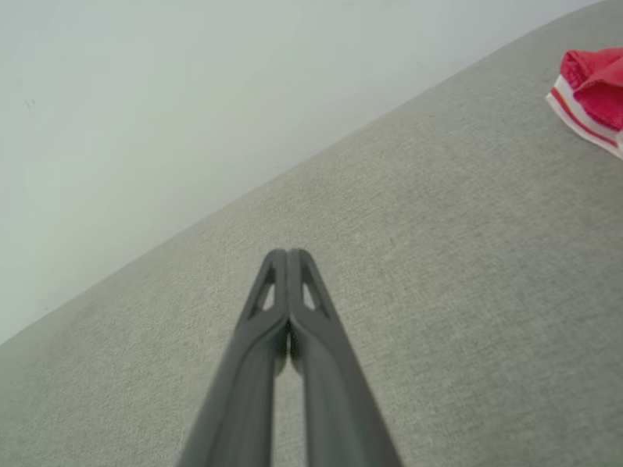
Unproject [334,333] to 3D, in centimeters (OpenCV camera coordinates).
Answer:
(0.4, 1.9, 7.4)

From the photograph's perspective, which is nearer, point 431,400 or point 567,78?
point 431,400

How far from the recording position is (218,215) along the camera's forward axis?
468mm

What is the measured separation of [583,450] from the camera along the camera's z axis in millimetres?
139

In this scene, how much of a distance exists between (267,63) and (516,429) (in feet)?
1.84

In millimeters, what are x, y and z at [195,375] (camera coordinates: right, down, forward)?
(-80, 98, 257)

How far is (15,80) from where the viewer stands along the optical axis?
565mm

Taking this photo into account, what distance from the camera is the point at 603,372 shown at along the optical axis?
0.15m

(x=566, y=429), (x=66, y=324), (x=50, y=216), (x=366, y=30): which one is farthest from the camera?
(x=50, y=216)

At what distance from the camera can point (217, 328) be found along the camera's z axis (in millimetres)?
282

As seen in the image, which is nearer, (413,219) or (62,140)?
(413,219)

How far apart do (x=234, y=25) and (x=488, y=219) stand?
48.2cm

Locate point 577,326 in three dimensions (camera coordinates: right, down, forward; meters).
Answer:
(0.113, 0.040, 0.168)

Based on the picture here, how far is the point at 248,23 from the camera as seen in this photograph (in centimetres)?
54.7

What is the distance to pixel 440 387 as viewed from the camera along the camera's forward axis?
0.579ft

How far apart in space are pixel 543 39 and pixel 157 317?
454 millimetres

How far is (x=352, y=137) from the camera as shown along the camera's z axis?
17.27 inches

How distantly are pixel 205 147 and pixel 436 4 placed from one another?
410 mm

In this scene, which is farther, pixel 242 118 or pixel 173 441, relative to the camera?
pixel 242 118

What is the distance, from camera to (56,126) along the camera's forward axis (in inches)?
23.87

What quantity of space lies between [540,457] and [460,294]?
3.15 inches

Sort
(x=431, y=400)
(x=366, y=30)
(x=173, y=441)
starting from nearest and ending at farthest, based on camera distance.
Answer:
(x=431, y=400)
(x=173, y=441)
(x=366, y=30)

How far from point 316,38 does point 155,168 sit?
34.4cm
